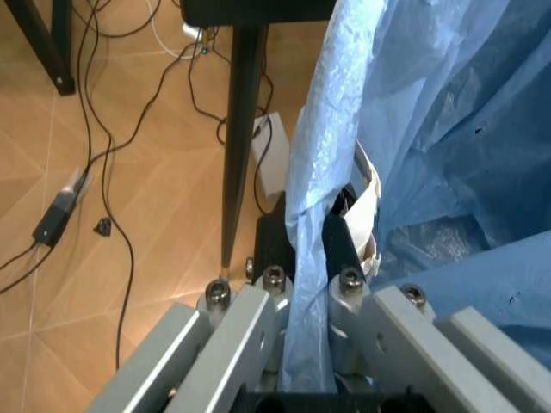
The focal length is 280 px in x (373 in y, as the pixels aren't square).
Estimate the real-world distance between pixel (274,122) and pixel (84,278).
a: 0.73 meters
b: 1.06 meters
a
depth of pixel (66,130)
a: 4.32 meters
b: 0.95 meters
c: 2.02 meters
b
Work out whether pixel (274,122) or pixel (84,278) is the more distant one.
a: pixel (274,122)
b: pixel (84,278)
a
